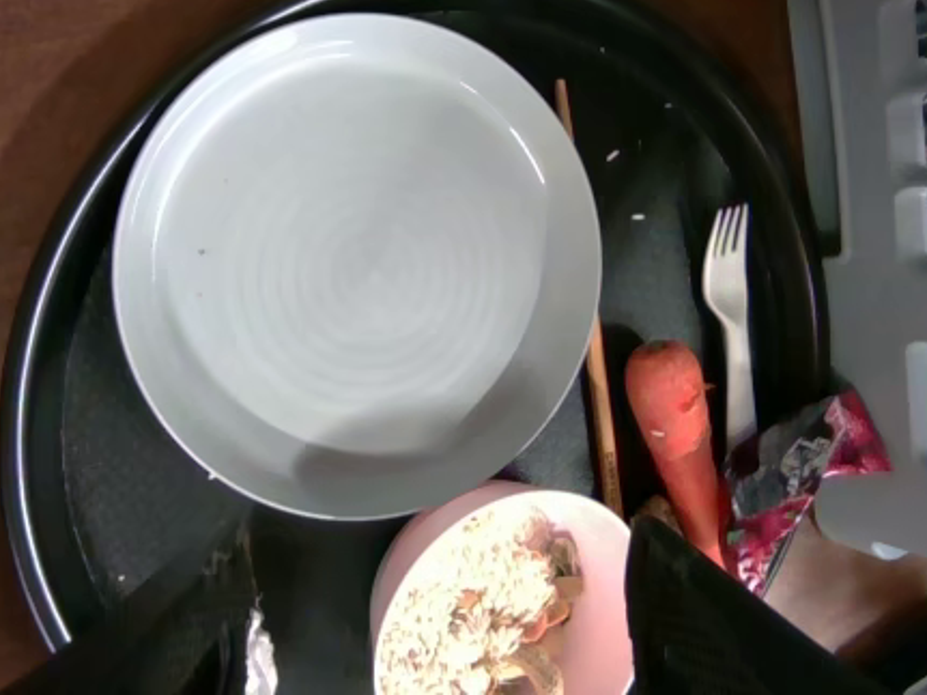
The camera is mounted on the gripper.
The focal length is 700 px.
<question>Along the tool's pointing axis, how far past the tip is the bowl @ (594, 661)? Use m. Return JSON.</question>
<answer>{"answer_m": 0.132}</answer>
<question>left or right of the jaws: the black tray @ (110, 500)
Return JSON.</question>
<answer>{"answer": "left"}</answer>
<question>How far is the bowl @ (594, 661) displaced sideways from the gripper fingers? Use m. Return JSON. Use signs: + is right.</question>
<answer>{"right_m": 0.065}</answer>
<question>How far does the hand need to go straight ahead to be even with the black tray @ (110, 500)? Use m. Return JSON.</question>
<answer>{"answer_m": 0.123}</answer>
